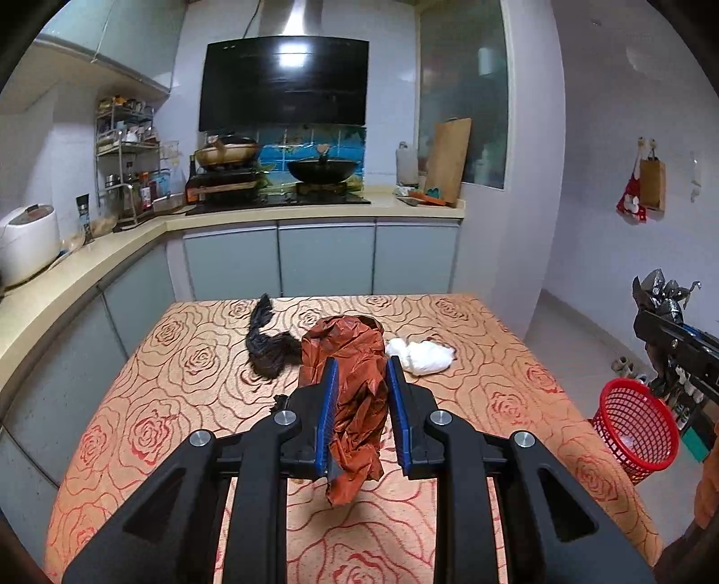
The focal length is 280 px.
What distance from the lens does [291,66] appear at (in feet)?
3.177

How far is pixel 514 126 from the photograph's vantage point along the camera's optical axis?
0.683 m

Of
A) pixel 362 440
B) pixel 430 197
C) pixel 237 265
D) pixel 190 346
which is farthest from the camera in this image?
pixel 430 197

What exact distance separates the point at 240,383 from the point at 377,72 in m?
1.620

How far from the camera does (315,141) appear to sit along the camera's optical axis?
1293 millimetres

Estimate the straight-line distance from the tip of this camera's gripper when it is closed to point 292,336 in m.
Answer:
0.220

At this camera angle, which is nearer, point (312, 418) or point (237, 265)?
point (312, 418)

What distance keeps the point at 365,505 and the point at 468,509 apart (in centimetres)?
20.2

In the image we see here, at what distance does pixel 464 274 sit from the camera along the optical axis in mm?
1119

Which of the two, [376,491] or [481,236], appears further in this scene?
[481,236]

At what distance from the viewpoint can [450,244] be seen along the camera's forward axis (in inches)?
44.43

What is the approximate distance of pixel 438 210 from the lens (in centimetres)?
105.2

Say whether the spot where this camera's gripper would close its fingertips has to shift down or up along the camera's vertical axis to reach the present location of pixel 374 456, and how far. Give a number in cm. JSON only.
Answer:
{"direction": "down", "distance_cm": 3.3}

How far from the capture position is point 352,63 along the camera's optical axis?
102.9 cm

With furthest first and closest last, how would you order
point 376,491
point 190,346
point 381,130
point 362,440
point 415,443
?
point 381,130, point 190,346, point 376,491, point 362,440, point 415,443

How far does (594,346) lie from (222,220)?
2353mm

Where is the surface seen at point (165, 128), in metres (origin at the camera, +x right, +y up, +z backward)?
(-1.032, 0.906, -0.995)

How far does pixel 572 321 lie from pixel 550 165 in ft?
5.196

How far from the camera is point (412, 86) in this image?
1.240 metres

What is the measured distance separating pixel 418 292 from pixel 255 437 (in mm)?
1167

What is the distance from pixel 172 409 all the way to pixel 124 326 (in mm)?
476

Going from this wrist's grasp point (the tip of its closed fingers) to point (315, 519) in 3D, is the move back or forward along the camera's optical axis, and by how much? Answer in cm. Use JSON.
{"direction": "forward", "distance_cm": 4.7}

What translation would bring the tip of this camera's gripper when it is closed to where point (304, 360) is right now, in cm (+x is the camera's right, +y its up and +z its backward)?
(-2.6, 0.4, 0.0)

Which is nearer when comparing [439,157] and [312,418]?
[312,418]

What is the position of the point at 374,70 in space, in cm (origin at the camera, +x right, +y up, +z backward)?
(8.6, 126.5, -114.8)

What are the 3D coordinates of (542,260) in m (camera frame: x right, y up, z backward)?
(0.760, 0.158, -0.959)

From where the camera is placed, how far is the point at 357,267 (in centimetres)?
107.0
